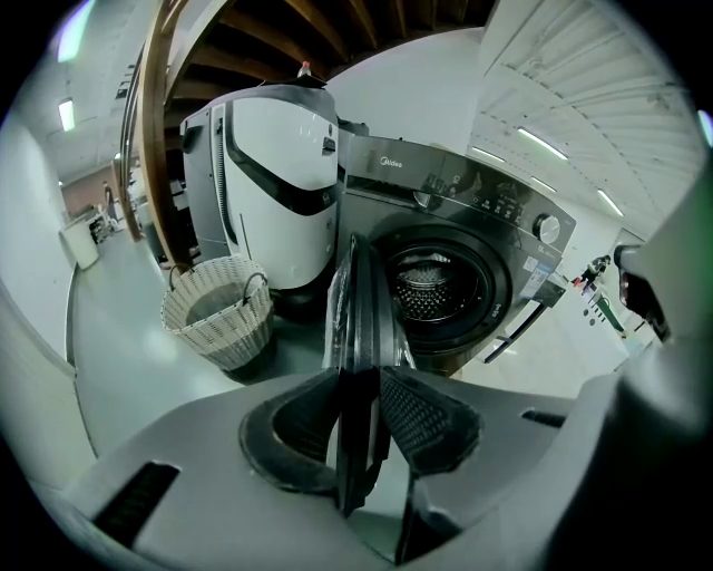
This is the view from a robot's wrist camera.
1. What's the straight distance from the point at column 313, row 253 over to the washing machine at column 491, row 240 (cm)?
It comes to 68 cm.
